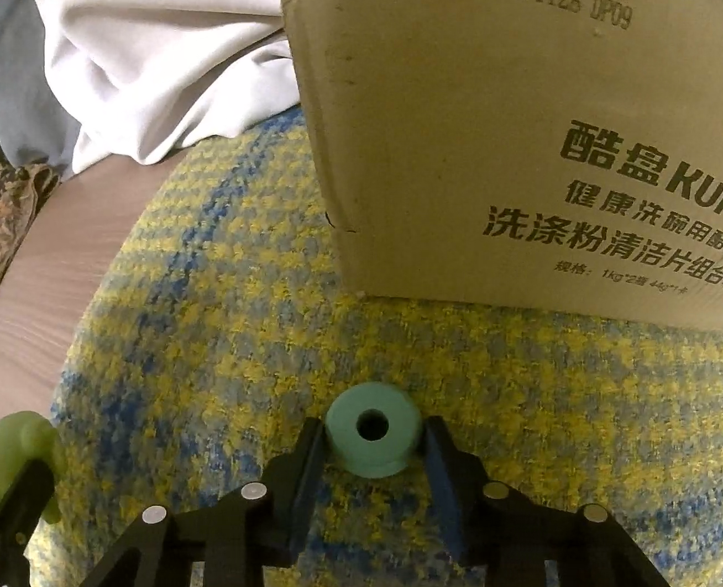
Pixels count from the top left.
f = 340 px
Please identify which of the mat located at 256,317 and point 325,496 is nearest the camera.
Point 325,496.
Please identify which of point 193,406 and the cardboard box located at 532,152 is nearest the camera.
The cardboard box located at 532,152.
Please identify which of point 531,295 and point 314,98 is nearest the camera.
Point 314,98.
